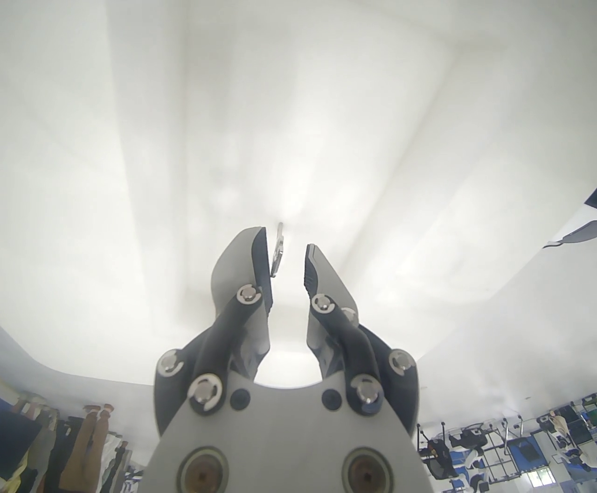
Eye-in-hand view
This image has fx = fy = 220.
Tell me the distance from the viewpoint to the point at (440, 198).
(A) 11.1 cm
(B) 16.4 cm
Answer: B
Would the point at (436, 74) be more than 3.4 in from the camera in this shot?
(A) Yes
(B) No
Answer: A
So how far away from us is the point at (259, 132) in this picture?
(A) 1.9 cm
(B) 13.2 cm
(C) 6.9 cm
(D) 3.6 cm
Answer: B
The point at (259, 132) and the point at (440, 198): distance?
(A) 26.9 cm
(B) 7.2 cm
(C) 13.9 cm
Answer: C
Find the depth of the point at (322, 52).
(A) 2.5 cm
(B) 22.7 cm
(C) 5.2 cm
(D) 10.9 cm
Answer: D
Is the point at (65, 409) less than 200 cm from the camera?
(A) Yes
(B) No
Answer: B
